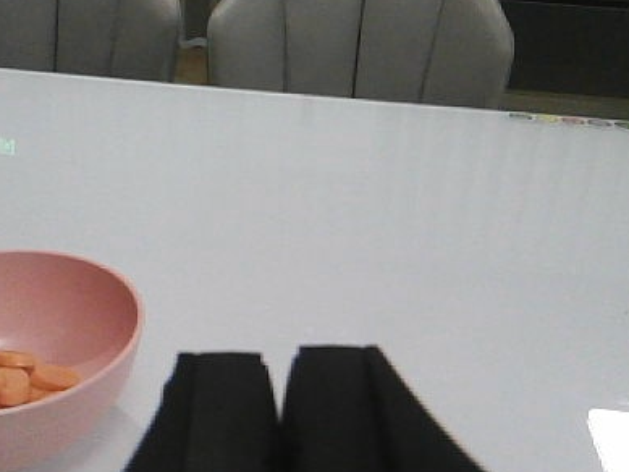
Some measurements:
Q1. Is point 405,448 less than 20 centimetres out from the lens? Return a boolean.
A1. true

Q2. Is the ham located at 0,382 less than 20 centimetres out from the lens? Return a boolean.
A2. false

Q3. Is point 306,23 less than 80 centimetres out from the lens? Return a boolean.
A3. false

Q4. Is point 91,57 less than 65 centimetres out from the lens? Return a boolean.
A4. false

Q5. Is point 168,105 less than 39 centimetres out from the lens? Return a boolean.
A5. false

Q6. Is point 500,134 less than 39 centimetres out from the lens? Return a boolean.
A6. false

